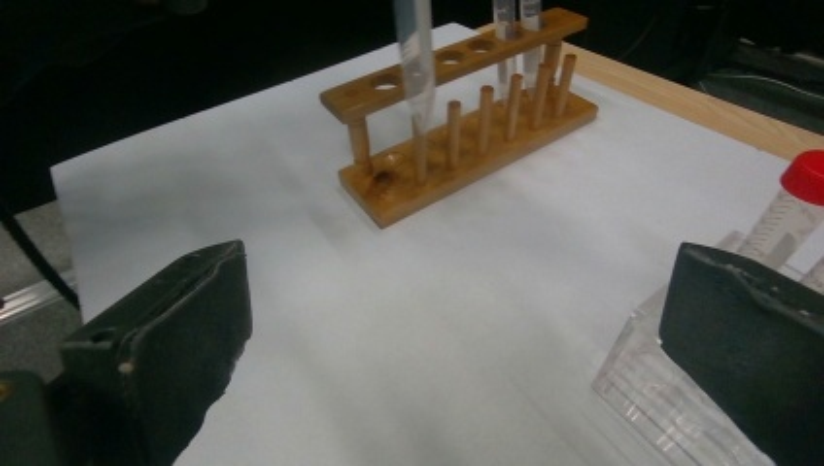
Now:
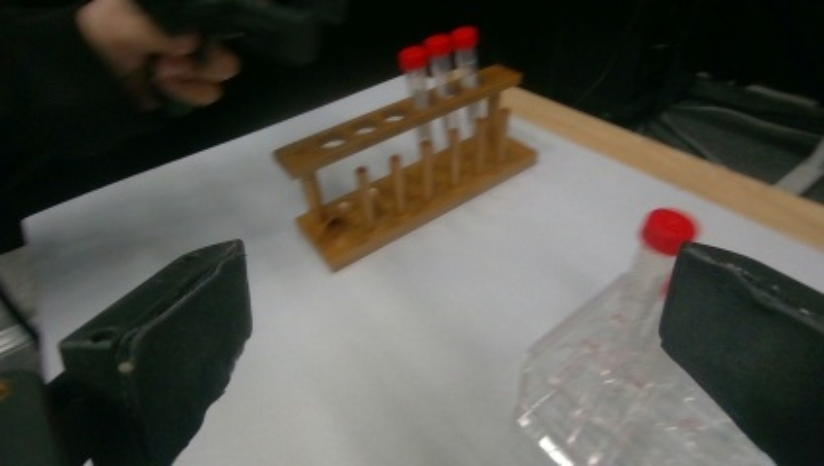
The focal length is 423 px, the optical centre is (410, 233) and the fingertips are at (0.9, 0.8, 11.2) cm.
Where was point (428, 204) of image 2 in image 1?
[483, 159]
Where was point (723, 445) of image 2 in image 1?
out of view
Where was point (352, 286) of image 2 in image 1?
[402, 245]
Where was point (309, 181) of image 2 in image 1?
[359, 128]
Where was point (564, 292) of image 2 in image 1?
[637, 258]
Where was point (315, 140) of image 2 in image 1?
[369, 81]
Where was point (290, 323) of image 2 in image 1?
[336, 283]
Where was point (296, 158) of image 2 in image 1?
[346, 100]
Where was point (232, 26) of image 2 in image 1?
out of view
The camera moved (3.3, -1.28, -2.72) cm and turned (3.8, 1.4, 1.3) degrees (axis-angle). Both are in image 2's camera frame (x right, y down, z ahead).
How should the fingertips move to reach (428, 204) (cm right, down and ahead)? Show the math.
Same point in image 1: (483, 159)
Lens distortion: small
Corrected for the turn = (483, 159) rotated by (-3.8, -1.4, -1.3) degrees = (470, 186)
Parallax in x = 470 - 428 = 42 px
Pixels from centre = 470 - 410 = 60 px
Depth = (focal length * move right - pixels from centre * move ahead) / parallax = (423 * 3.3 - 60 * (-2.72)) / 42 = (1395.9 - (-163.2)) / 42 = 1559.1 / 42 = 37.1 cm
Right of the camera = (x - centre x) * depth / focal length = (428 - 410) * 37.1 / 423 = 1.6 cm
Down from the camera = (y - centre y) * depth / focal length = (204 - 233) * 37.1 / 423 = -2.5 cm
Offset = (right, down, depth) - fingertips = (1.6, -2.5, 37.1) - (0.9, 0.8, 11.2) = (0.7, -3.3, 25.9) cm
Is that point where the fingertips would close? no
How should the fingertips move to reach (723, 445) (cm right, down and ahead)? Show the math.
Same point in image 1: out of view, so can't triangulate
Estimated depth ~ 16.6 cm
Right of the camera = (x - centre x) * depth / focal length = (723 - 410) * 16.6 / 423 = 12.3 cm
Down from the camera = (y - centre y) * depth / focal length = (445 - 233) * 16.6 / 423 = 8.3 cm
Offset = (right, down, depth) - fingertips = (12.3, 8.3, 16.6) - (0.9, 0.8, 11.2) = (11.4, 7.5, 5.4) cm
Is that point where the fingertips would close? no
